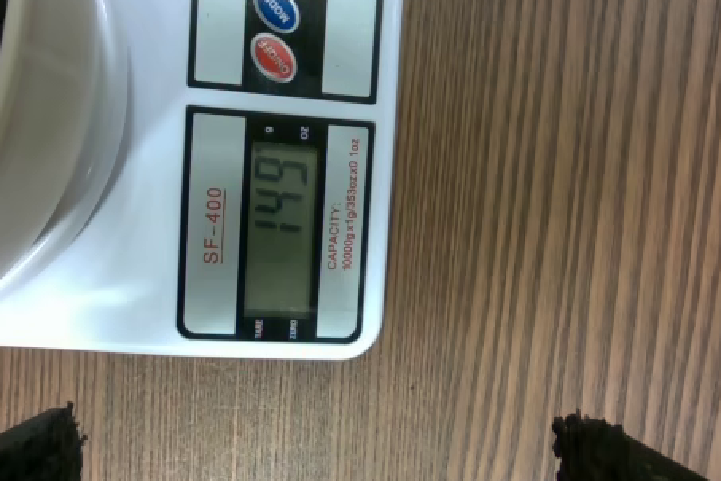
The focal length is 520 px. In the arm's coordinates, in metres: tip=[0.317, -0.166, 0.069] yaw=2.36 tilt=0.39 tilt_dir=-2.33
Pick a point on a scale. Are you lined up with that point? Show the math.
Scale: pixel (223, 263)
Where the gripper would land: (332, 354)
Gap right in the image ≈ -0.032 m
Gap up in the image ≈ 0.028 m
Image right, in the arm's axes = (cos(yaw), sin(yaw)) = (cos(2.36), sin(2.36)) = (-0.710, 0.704)
Image up, in the arm's axes = (-sin(yaw), cos(yaw)) = (-0.704, -0.710)
Move = gap right × image right + gap up × image up = -0.032 × (-0.710, 0.704) + 0.028 × (-0.704, -0.710) = (0.003, -0.042) m
Goal = tip + move = (0.317, -0.166) + (0.003, -0.042) = (0.320, -0.208) m
Length of the move = √(0.003² + (-0.042)²) = 0.042 m
Lined up (within 0.02 m)? 0.042 ≥ 0.02, so no
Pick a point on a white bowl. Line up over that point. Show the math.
White bowl: pixel (24, 174)
Where the gripper would land: (332, 354)
Gap right in the image ≈ -0.049 m
Gap up in the image ≈ 0.048 m
Image right, in the arm's axes = (cos(yaw), sin(yaw)) = (cos(2.36), sin(2.36)) = (-0.710, 0.704)
Image up, in the arm's axes = (-sin(yaw), cos(yaw)) = (-0.704, -0.710)
Move = gap right × image right + gap up × image up = -0.049 × (-0.710, 0.704) + 0.048 × (-0.704, -0.710) = (0.001, -0.069) m
Goal = tip + move = (0.317, -0.166) + (0.001, -0.069) = (0.318, -0.235) m
Length of the move = √(0.001² + (-0.069)²) = 0.069 m
Lined up to begin with (within 0.02 m)? 0.069 ≥ 0.02, so no
